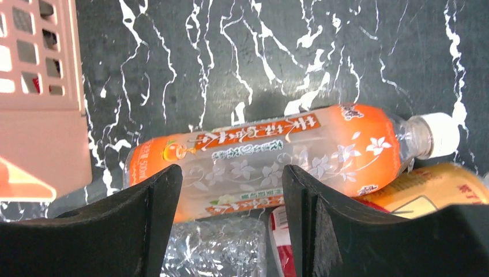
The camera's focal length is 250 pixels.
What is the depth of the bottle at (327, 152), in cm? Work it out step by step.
Real span: about 21.3 cm
Edge pixels: (124, 182), (459, 134)
Apparent span = sqrt((459 - 124)^2 + (182 - 134)^2) = 338 px
Depth = focal length * real span / apparent span = 250 * 21.3 / 338 = 15.8 cm
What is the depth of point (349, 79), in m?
0.203
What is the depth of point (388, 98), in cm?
20.3
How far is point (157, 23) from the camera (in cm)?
20.8
